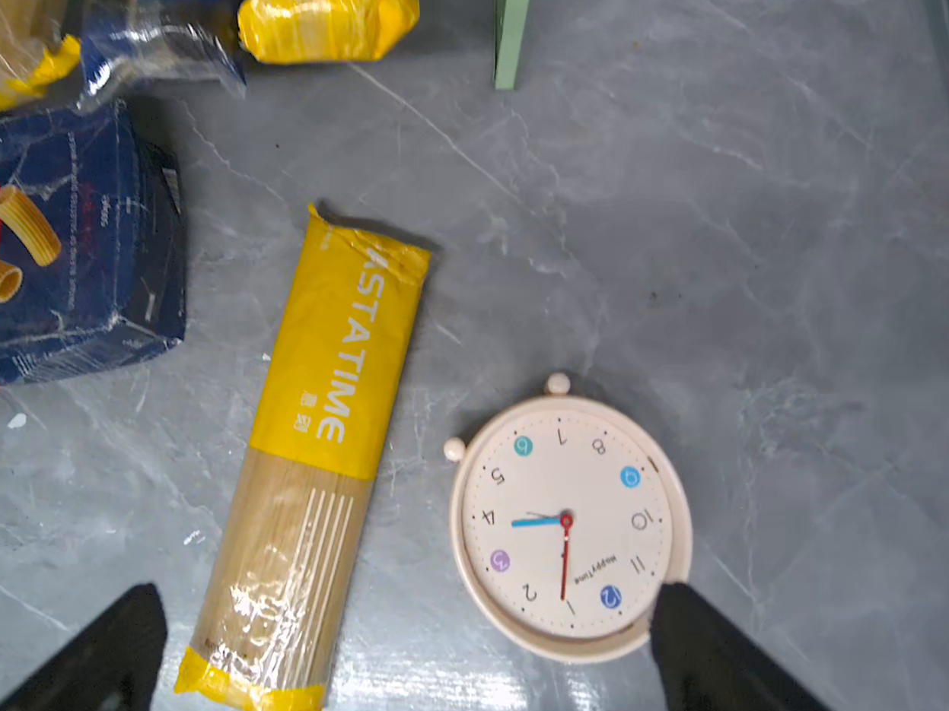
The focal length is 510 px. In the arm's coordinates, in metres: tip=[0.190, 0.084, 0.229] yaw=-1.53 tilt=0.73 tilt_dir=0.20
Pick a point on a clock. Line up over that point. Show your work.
Clock: at (571, 515)
Where the gripper would land: (447, 510)
Gap right in the picture ≈ 0.066 m
Gap up in the picture ≈ -0.003 m
Picture right, in the arm's axes = (cos(yaw), sin(yaw)) = (cos(-1.53), sin(-1.53)) = (0.041, -0.999)
Picture up, in the arm's axes = (-sin(yaw), cos(yaw)) = (0.999, 0.041)
Move = gap right × picture right + gap up × picture up = 0.066 × (0.041, -0.999) + (-0.003) × (0.999, 0.041) = (0.000, -0.066) m
New position = tip + move = (0.190, 0.084) + (0.000, -0.066) = (0.190, 0.018) m
Length of the move = √(0.000² + (-0.066)²) = 0.066 m
Already lined up (within 0.02 m)? 0.066 ≥ 0.02, so no
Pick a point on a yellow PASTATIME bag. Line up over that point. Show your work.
Yellow PASTATIME bag: at (257, 658)
Where the gripper would land: (447, 510)
Gap right in the picture ≈ -0.104 m
Gap up in the picture ≈ -0.071 m
Picture right, in the arm's axes = (cos(yaw), sin(yaw)) = (cos(-1.53), sin(-1.53)) = (0.041, -0.999)
Picture up, in the arm's axes = (-sin(yaw), cos(yaw)) = (0.999, 0.041)
Move = gap right × picture right + gap up × picture up = -0.104 × (0.041, -0.999) + (-0.071) × (0.999, 0.041) = (-0.075, 0.101) m
New position = tip + move = (0.190, 0.084) + (-0.075, 0.101) = (0.115, 0.185) m
Length of the move = √((-0.075)² + 0.101²) = 0.126 m
Already lined up (within 0.02 m)? 0.126 ≥ 0.02, so no
